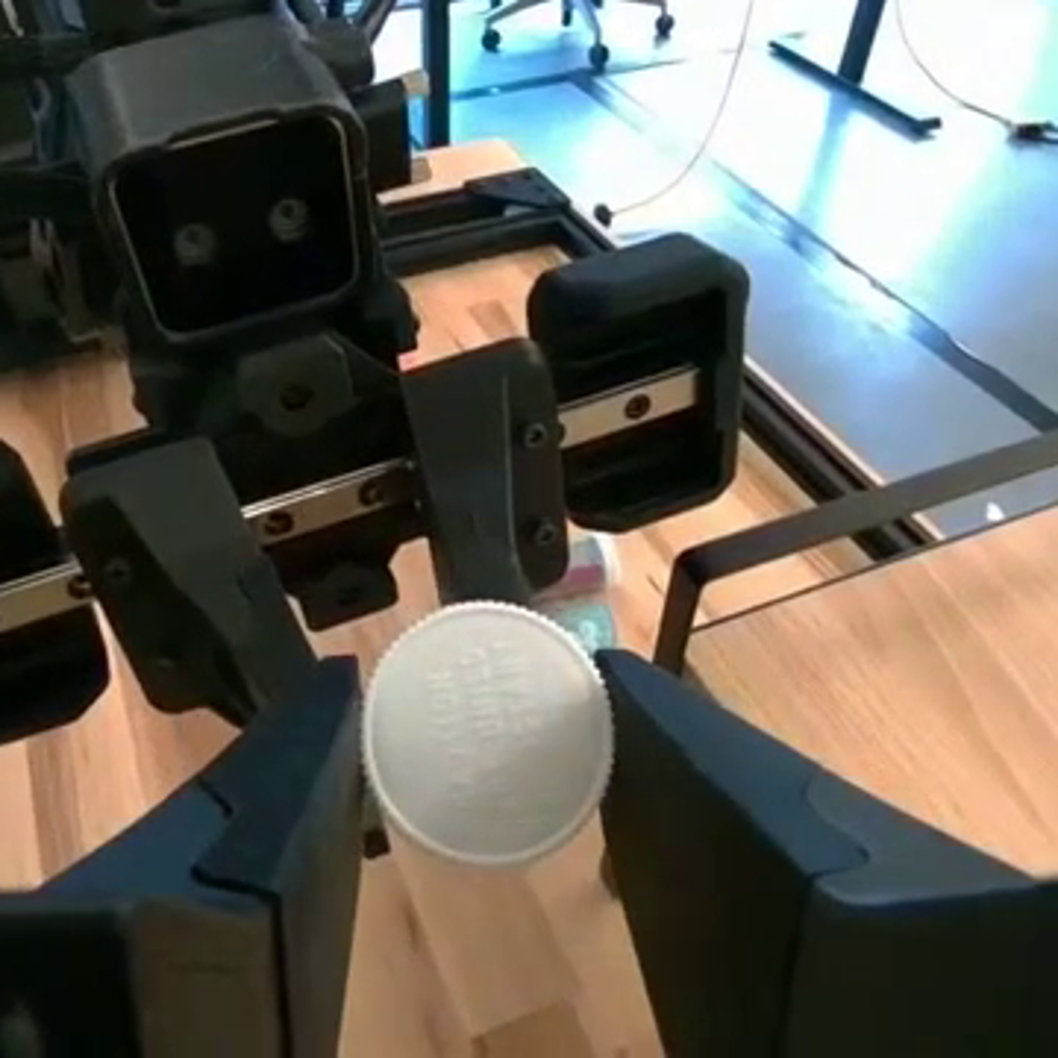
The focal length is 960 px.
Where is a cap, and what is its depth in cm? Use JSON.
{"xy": [483, 700], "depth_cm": 9.6}
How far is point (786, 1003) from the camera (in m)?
0.061
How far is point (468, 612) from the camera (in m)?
0.098
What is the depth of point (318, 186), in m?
0.175
